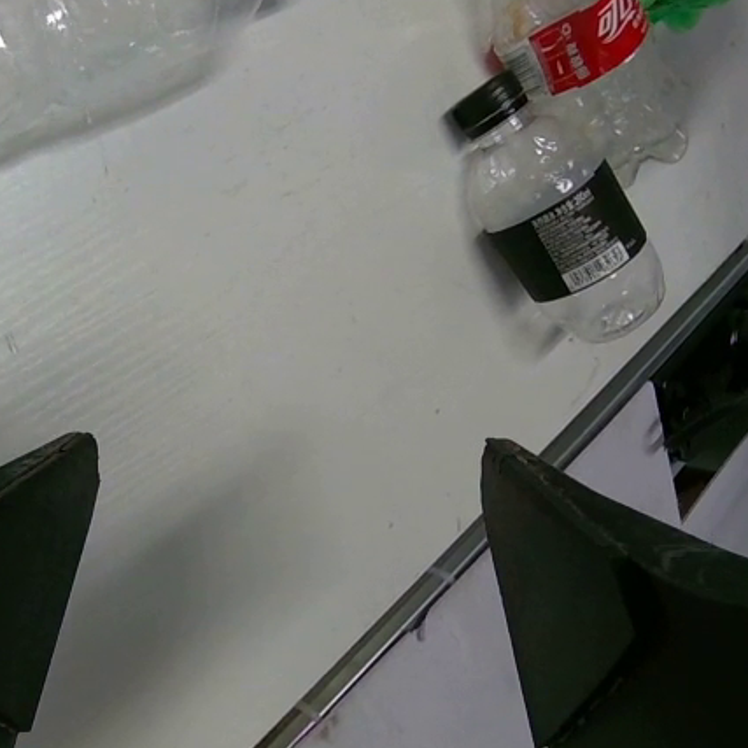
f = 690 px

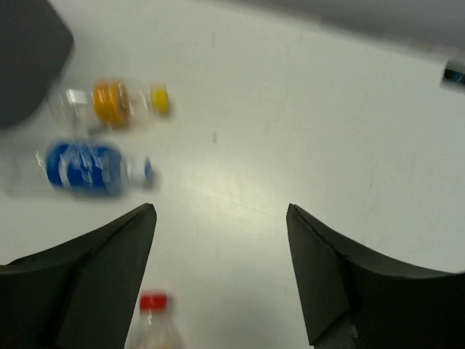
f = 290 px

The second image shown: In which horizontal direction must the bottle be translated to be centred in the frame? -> right
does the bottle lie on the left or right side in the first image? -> right
